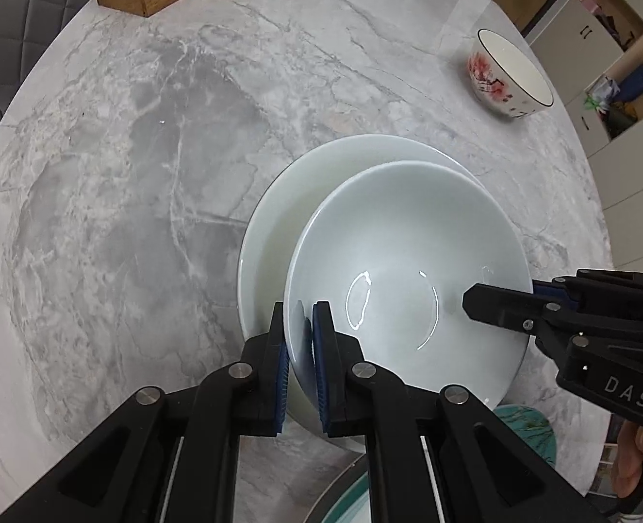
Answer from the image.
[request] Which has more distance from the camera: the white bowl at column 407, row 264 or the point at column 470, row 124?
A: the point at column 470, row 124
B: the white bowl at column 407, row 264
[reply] A
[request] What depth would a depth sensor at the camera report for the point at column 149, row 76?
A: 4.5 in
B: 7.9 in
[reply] B
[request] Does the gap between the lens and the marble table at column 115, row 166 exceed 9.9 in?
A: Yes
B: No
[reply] B
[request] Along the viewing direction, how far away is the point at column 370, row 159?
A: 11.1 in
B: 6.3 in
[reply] B
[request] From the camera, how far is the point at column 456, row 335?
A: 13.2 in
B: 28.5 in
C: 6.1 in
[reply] C
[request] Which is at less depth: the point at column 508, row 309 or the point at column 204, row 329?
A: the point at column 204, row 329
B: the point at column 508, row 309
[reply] B
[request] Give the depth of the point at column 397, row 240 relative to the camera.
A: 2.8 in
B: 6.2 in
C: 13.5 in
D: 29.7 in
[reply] B
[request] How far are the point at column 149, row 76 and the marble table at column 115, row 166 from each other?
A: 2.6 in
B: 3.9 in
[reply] B
